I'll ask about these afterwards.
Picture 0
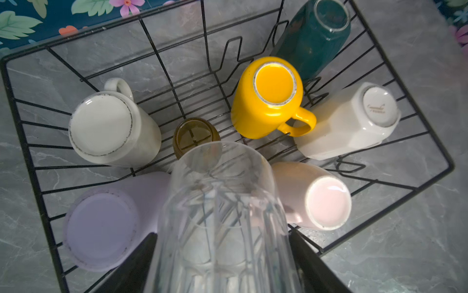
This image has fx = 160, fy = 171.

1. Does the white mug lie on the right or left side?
right
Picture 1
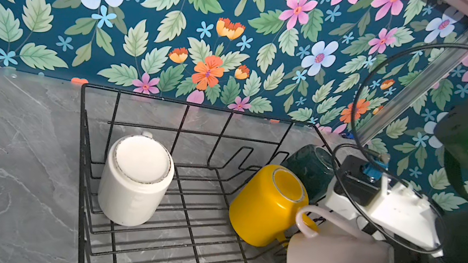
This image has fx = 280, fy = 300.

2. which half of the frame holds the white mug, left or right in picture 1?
left
